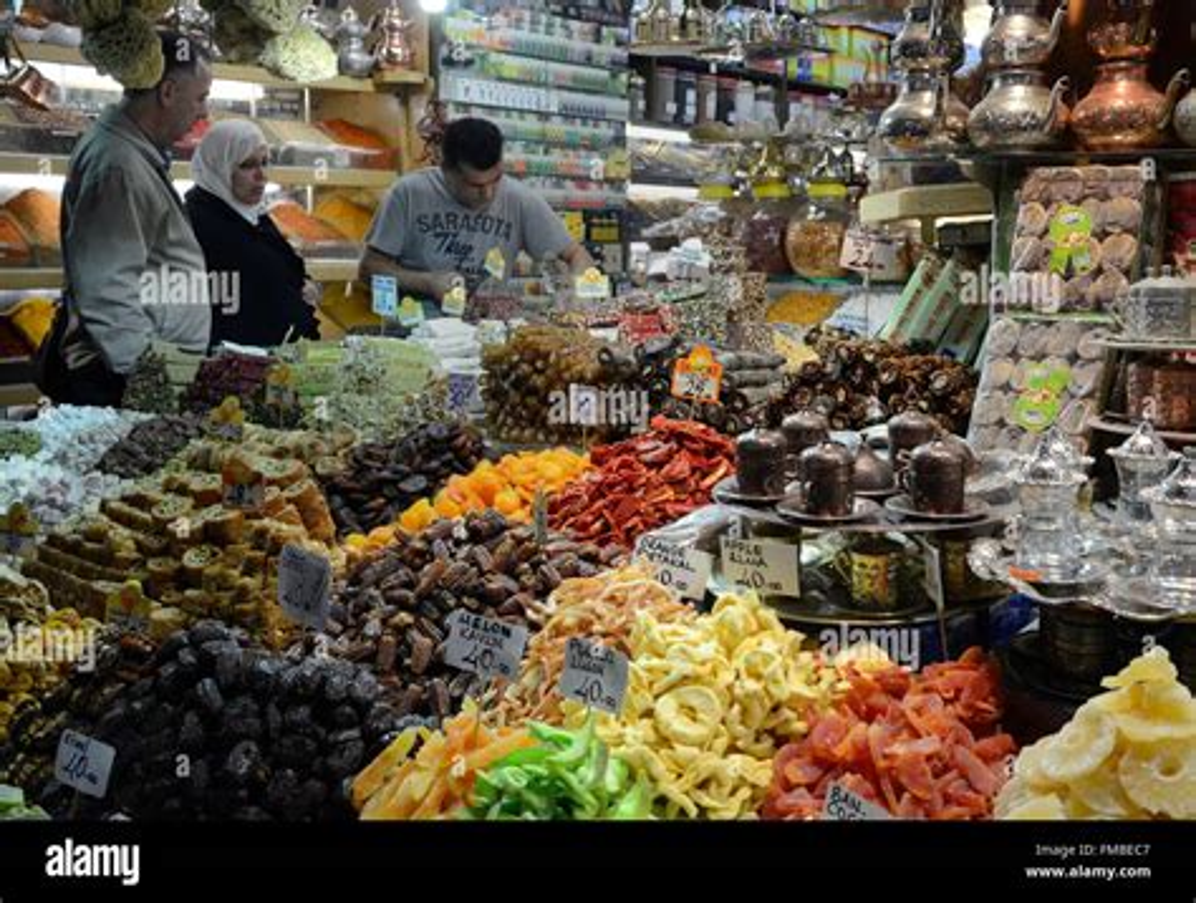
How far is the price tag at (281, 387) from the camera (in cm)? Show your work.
Endpoints: (281, 362), (281, 405)
True size ≈ 12.5 cm
Size in pixels = 405 − 362 = 43 px
Focal length ≈ 1360 px
Distance = focal length × true size ÷ size in pixels = 1360 × 12.5 ÷ 43 = 395.3 cm
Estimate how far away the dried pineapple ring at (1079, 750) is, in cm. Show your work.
Endpoints: (1047, 778), (1112, 719)
True size ≈ 10.3 cm
Size in pixels = √((1112 − 1047)² + (778 − 719)²) = 88 px
Distance = focal length × true size ÷ size in pixels = 1360 × 10.3 ÷ 88 = 159.2 cm
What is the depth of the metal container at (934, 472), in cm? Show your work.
Endpoints: (940, 438), (940, 515)
True size ≈ 12.4 cm
Size in pixels = 515 − 438 = 77 px
Distance = focal length × true size ÷ size in pixels = 1360 × 12.4 ÷ 77 = 219.0 cm
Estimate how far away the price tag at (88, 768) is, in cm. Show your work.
Endpoints: (92, 737), (77, 792)
True size ≈ 8.3 cm
Size in pixels = √((92 − 77)² + (792 − 737)²) = 57 px
Distance = focal length × true size ÷ size in pixels = 1360 × 8.3 ÷ 57 = 198.0 cm
